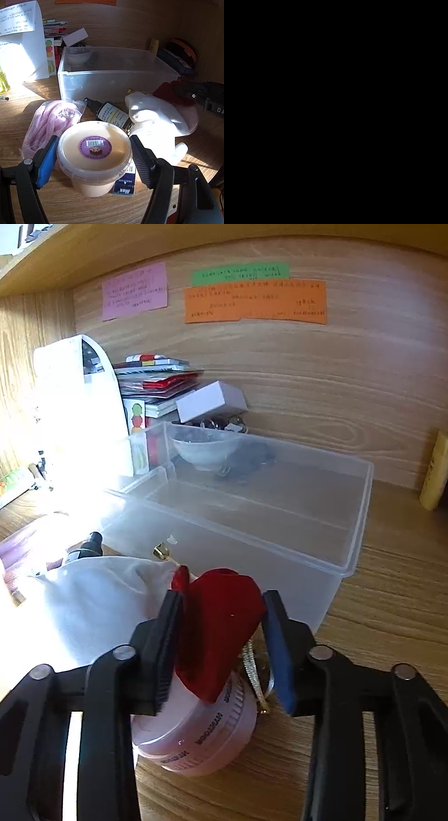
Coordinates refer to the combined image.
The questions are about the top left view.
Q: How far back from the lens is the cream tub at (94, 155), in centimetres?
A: 10 cm.
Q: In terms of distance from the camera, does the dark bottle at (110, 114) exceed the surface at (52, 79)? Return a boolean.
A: false
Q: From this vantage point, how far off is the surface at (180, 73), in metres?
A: Somewhere near 0.38 m.
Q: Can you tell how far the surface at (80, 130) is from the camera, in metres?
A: About 0.11 m.
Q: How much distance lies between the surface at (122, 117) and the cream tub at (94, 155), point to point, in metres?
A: Approximately 0.09 m.
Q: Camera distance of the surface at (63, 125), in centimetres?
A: Around 17 cm.
